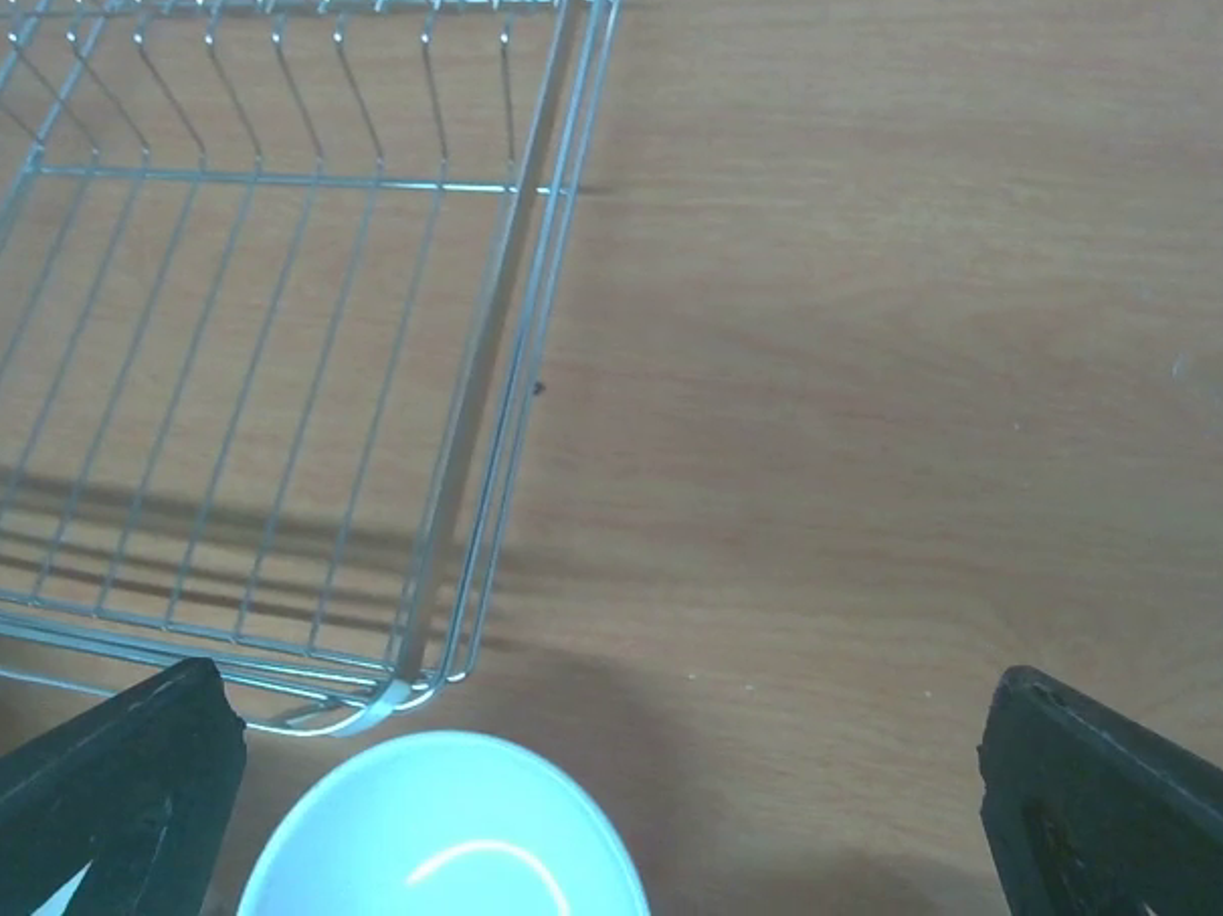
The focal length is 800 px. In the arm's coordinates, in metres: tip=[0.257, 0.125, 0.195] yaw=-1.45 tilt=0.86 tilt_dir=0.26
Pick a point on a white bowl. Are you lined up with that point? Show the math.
White bowl: at (441, 823)
Spot straight below the gripper: (704, 740)
Gap right in the picture ~ -0.084 m
Gap up in the picture ~ -0.025 m
Picture right, in the arm's axes = (cos(yaw), sin(yaw)) = (cos(-1.45), sin(-1.45)) = (0.121, -0.993)
Picture up, in the arm's axes = (-sin(yaw), cos(yaw)) = (0.993, 0.121)
Move = gap right * picture right + gap up * picture up = -0.084 * (0.121, -0.993) + (-0.025) * (0.993, 0.121) = (-0.035, 0.080) m
Goal = tip + move = (0.257, 0.125) + (-0.035, 0.080) = (0.222, 0.205) m
Distance to move = sqrt((-0.035)**2 + 0.080**2) = 0.087 m
Lined up (within 0.02 m)? 0.087 >= 0.02, so no
